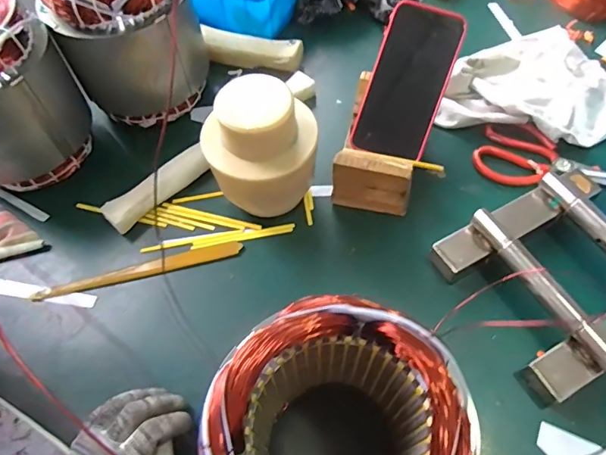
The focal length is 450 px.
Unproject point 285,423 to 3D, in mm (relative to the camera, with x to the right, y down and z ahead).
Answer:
(-15, 169, 373)

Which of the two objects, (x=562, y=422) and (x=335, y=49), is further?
(x=335, y=49)

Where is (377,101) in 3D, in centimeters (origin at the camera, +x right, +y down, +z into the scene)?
(8.2, -13.6, 50.5)

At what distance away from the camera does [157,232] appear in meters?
0.488

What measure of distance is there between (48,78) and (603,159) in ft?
1.976

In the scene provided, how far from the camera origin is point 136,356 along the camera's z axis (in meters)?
0.432

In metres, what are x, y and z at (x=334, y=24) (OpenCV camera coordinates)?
(0.046, -0.287, 0.675)

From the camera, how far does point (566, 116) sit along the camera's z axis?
0.550 meters

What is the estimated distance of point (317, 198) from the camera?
1.670 feet

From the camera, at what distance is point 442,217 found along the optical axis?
49.5 centimetres

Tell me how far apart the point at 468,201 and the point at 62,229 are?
446 millimetres

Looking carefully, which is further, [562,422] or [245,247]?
[245,247]

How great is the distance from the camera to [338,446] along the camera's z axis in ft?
1.219

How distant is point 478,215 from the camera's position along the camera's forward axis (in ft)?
1.444

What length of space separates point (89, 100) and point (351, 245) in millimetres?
355

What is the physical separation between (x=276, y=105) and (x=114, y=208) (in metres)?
0.212

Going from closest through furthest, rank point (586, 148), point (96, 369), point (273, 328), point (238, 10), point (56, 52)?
1. point (273, 328)
2. point (96, 369)
3. point (56, 52)
4. point (586, 148)
5. point (238, 10)

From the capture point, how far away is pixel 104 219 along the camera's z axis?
49.3 cm

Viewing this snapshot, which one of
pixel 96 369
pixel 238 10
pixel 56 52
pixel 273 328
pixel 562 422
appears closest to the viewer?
pixel 273 328

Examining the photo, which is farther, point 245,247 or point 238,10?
point 238,10

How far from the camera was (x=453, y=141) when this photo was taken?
1.805 ft

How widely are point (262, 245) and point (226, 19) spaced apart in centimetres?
33.5

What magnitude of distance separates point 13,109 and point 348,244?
358 millimetres
